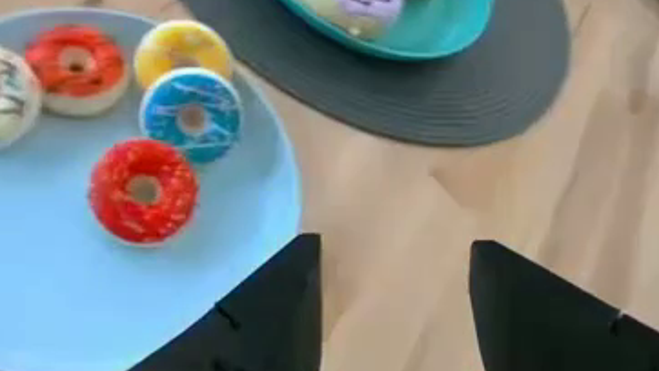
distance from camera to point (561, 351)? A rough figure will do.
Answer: 7 cm
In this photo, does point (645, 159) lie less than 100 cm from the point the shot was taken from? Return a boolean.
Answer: True
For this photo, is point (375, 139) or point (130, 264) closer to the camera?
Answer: Point (130, 264)
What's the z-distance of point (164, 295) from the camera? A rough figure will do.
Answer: 27 cm
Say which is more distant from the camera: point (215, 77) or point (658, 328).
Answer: Point (658, 328)
